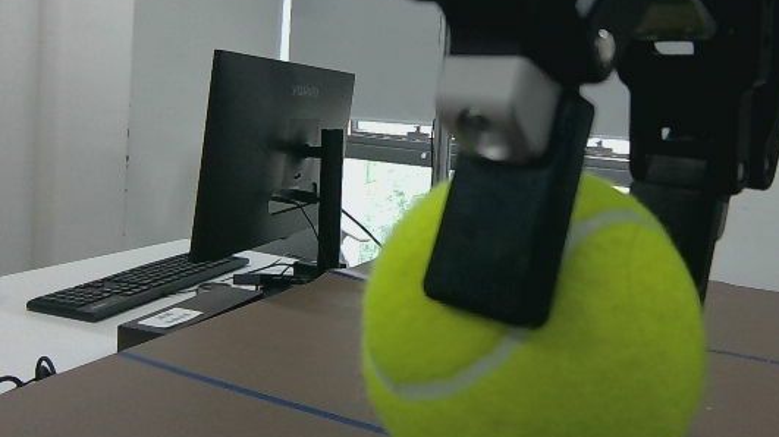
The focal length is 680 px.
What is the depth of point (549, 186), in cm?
10.8
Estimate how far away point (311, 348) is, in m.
0.788
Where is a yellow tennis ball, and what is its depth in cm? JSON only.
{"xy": [575, 405], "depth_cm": 11.1}
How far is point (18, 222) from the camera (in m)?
2.194
